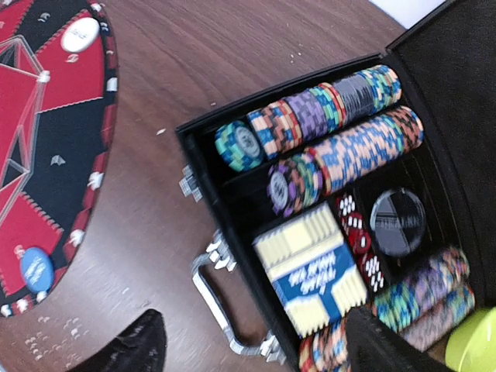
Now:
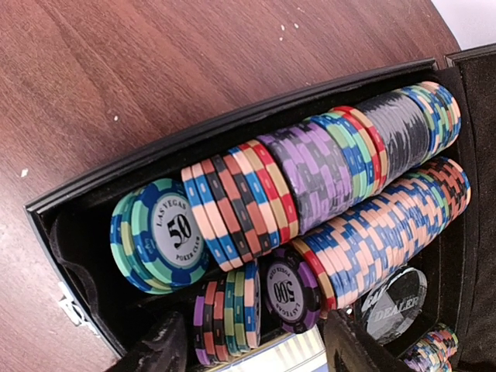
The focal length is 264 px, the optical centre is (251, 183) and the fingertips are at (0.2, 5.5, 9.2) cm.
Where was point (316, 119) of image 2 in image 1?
[309, 90]
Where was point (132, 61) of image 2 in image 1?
[219, 78]
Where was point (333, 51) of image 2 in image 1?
[322, 63]
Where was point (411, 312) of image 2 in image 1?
[416, 230]
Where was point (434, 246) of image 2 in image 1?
[415, 170]
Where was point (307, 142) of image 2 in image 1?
[305, 101]
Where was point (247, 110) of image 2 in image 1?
[274, 87]
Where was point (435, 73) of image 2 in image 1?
[381, 59]
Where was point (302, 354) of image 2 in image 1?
[322, 229]
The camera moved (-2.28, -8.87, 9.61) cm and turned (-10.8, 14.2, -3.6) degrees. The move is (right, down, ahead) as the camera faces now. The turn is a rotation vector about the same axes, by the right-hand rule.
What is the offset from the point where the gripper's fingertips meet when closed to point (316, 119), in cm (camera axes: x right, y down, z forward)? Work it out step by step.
In image 1: (309, 90)
Lens distortion: too large to triangulate
Depth by eye ≈ 9.4 cm
Right of the camera = (x - centre x) · depth / focal length = (316 - 251) · 9.4 / 264 = 2.3 cm
Down from the camera = (y - centre y) · depth / focal length = (119 - 183) · 9.4 / 264 = -2.3 cm
Offset = (right, down, depth) - fingertips = (2.3, -2.3, 9.4) - (0.2, 5.5, 9.2) = (2.1, -7.8, 0.2) cm
Would the fingertips close on that exact spot? no
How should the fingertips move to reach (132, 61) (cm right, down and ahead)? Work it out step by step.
In image 1: (219, 78)
Lens distortion: large, but it has little effect on this depth
With the camera's turn undone = (219, 78) rotated by (10.8, -14.2, 3.6) degrees = (151, 1)
Parallax in y = 1 - 61 = -60 px
Pixels from centre = 1 - 183 = -182 px
Depth = (focal length · move down - pixels from centre · move ahead) / parallax = (264 · (-8.87) - (-182) · 9.61) / (-60) = (-2341.68 - (-1749.02)) / (-60) = -592.66 / (-60) = 9.9 cm
Right of the camera ≈ -5.2 cm
Down from the camera ≈ -5.3 cm
Offset = (right, down, depth) - fingertips = (-5.2, -5.3, 9.9) - (0.2, 5.5, 9.2) = (-5.4, -10.8, 0.7) cm
Would the fingertips close on that exact spot? no
